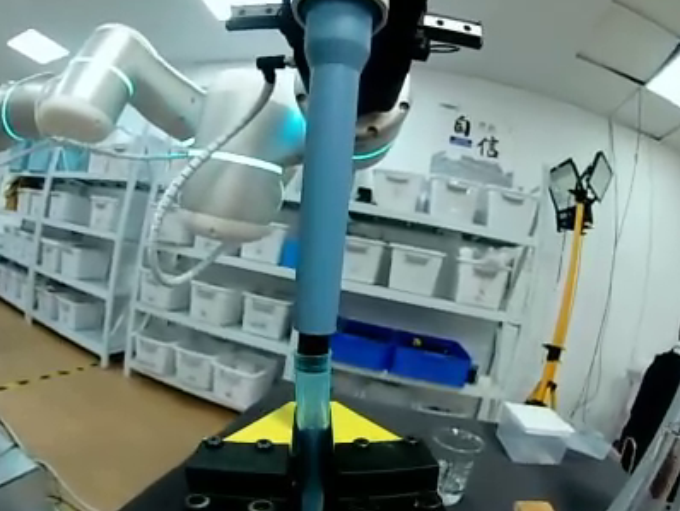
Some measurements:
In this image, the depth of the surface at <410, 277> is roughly 1.839 m.
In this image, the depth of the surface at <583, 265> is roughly 2.076 m.
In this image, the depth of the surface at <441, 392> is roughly 2.065 m.
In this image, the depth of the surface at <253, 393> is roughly 1.907 m.
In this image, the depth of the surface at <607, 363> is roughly 1.977 m.
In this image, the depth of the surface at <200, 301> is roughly 2.012 m.
